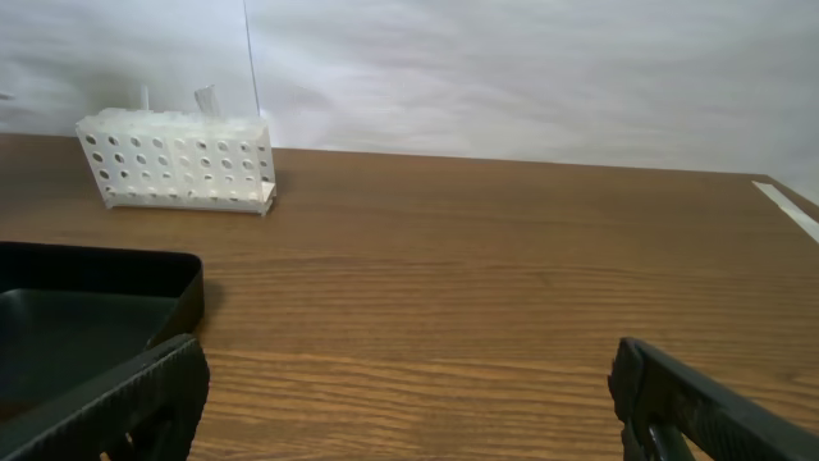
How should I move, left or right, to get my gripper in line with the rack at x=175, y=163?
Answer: Left
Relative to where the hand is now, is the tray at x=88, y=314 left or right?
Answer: Left
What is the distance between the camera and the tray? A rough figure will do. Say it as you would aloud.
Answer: Thirty-three centimetres
